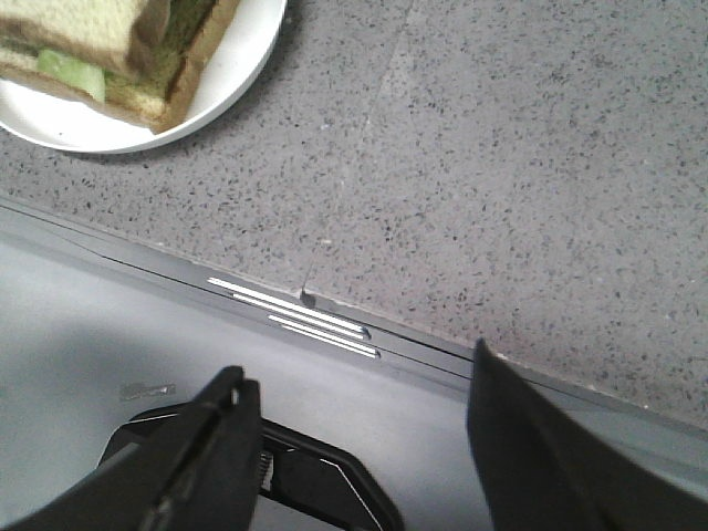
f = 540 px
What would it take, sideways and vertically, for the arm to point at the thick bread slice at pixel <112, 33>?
107 millimetres to the left, 76 millimetres up
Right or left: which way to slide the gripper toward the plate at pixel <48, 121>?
left
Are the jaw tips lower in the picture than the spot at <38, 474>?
no
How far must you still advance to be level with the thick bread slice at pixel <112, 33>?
156 millimetres
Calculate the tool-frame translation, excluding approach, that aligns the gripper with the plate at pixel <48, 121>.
165 millimetres to the left, 34 millimetres up
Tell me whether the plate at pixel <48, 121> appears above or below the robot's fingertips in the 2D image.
above
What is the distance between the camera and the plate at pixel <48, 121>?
291 millimetres
